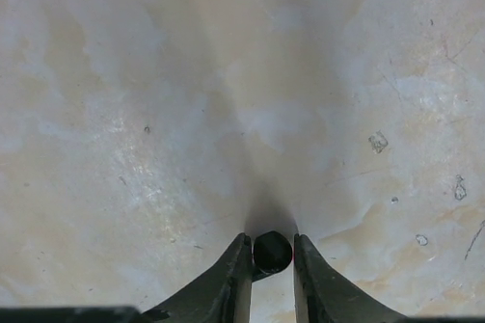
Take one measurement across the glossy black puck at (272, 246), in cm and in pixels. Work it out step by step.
Real size ≈ 1.7 cm
Opposite edges: (272, 273), (273, 231)
Size in pixels = √((273 − 272)² + (273 − 231)²) = 42 px
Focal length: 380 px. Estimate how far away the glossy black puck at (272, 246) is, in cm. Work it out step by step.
Distance from the camera = focal length × real size / size in pixels = 380 × 1.7 / 42 = 15.4 cm
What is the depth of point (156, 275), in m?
0.161
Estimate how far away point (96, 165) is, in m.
0.140
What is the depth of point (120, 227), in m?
0.151
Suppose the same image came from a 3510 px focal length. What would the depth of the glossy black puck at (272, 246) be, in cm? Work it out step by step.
Distance from the camera = focal length × real size / size in pixels = 3510 × 1.7 / 42 = 142.1 cm
